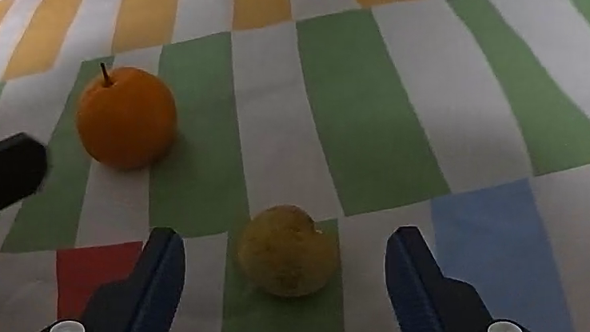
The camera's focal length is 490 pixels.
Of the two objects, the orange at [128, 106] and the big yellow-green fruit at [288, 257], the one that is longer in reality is the orange.
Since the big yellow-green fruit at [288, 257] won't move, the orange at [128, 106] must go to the right in the image to meet it.
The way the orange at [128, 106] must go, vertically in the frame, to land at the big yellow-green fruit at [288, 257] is down.
